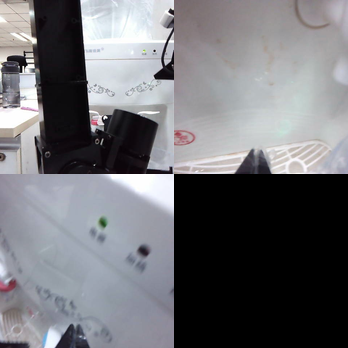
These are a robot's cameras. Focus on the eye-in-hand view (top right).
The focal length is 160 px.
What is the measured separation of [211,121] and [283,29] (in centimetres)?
9.6

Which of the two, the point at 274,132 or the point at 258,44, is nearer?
the point at 258,44

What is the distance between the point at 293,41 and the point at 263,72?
0.029 m

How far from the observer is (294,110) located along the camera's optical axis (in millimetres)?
153

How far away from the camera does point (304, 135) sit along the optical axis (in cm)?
18.8

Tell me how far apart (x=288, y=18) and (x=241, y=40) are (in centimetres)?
3.0

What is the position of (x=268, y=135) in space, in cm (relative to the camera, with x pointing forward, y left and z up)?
(17.4, -0.8, -5.1)

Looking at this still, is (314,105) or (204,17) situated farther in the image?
(314,105)

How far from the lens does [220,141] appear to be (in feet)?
0.542

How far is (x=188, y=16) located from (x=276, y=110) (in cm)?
9.7

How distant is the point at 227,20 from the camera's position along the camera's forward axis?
8.9 centimetres

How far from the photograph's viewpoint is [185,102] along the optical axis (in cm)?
12.2

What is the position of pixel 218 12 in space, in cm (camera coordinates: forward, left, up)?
(8.5, 2.1, 3.8)

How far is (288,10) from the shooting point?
0.295ft

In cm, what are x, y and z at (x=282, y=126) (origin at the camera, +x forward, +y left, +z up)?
(16.8, -2.3, -4.1)

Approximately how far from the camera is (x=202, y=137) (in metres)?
0.156

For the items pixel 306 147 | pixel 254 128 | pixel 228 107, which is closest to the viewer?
pixel 228 107

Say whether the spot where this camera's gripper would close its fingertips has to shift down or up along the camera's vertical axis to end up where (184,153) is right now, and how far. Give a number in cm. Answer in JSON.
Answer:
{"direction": "down", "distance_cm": 2.7}

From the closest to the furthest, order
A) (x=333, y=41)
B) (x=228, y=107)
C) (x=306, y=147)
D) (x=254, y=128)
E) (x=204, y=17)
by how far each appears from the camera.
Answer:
(x=204, y=17) < (x=333, y=41) < (x=228, y=107) < (x=254, y=128) < (x=306, y=147)

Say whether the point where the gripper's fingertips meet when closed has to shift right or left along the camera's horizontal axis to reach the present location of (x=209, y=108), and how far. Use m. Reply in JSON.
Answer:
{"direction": "left", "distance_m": 0.037}

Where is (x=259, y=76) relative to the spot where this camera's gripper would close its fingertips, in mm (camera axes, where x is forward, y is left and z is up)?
(23, -2, 46)

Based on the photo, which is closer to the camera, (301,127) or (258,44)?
(258,44)

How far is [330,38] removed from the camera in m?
0.106

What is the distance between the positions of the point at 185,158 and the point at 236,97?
0.101 meters

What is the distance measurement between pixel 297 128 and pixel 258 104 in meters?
0.064

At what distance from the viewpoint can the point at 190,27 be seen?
8.8cm

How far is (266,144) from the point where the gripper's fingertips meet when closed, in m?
0.095
